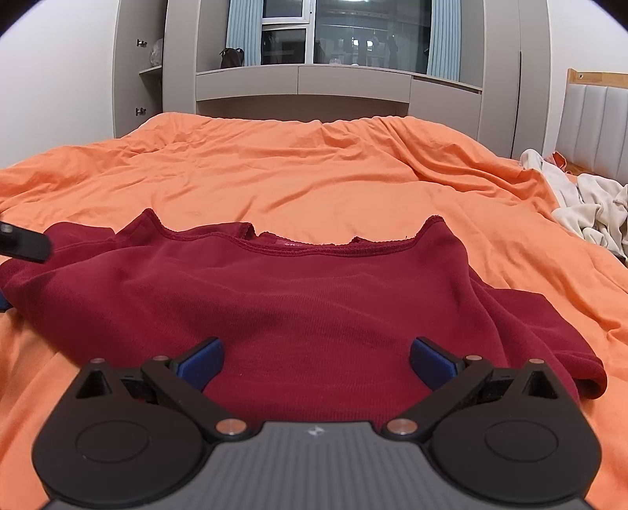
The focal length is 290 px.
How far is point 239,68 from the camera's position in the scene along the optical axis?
1.459 metres

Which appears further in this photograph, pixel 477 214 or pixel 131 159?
pixel 131 159

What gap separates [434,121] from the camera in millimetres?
1516

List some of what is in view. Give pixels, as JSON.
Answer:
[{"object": "padded headboard", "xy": [593, 118]}, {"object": "window", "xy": [373, 33]}]

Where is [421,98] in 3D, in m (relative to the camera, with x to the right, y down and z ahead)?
(0.630, -1.068, 1.454)

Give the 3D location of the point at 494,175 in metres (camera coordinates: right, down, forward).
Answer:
(0.496, -0.276, 0.673)

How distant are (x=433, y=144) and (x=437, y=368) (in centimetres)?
81.1

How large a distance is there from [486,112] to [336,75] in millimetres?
976

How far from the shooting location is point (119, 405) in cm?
5.4

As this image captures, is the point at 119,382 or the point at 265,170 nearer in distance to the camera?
the point at 119,382

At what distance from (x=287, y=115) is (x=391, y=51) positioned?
3.948 feet

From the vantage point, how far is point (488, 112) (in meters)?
1.409

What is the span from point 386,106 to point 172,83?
1.462 meters

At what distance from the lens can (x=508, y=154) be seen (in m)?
1.524

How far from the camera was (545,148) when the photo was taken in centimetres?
141.7

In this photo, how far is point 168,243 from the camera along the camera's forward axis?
1.058ft

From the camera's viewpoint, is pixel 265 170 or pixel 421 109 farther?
pixel 421 109

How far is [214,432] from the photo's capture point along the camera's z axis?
0.054 meters
